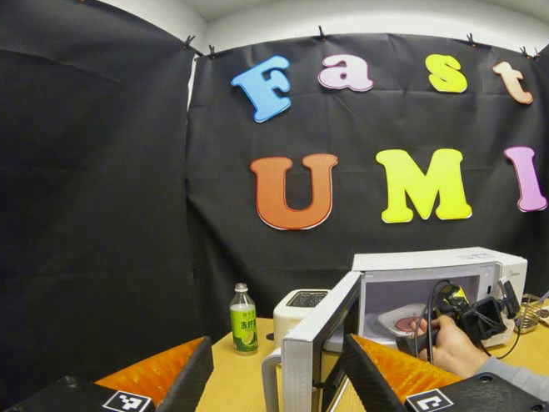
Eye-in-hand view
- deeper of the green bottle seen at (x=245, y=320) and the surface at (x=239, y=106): The surface at (x=239, y=106)
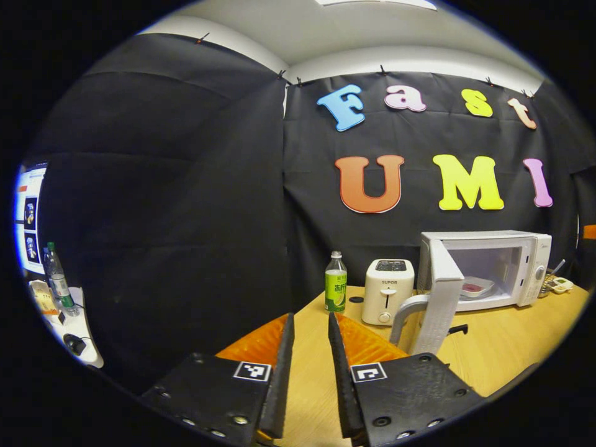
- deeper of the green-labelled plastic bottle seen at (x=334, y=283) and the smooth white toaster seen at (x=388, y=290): The green-labelled plastic bottle
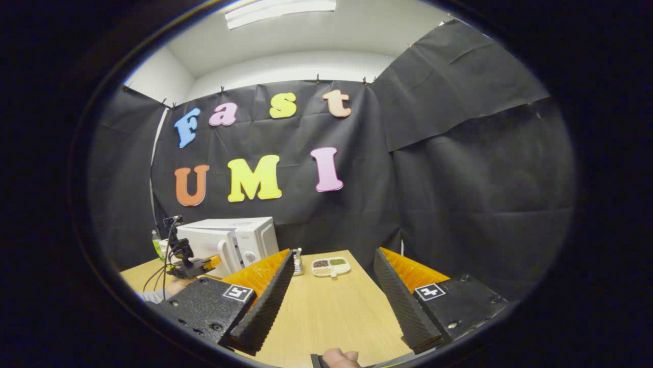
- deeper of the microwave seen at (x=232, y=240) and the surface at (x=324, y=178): The surface at (x=324, y=178)
